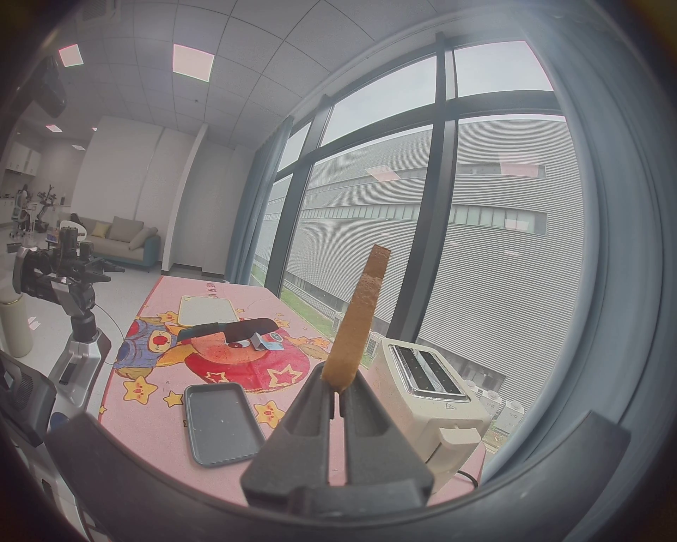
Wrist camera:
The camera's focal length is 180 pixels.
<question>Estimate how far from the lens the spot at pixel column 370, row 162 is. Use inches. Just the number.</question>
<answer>46</answer>
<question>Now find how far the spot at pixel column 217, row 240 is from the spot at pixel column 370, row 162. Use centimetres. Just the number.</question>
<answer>328</answer>
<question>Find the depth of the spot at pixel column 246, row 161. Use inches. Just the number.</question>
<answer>125</answer>
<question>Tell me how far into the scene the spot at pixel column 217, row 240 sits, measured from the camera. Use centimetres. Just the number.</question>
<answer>317</answer>
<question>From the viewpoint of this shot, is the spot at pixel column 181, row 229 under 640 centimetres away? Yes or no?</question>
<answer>yes</answer>
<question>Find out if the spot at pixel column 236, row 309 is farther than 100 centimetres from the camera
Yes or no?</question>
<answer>no</answer>
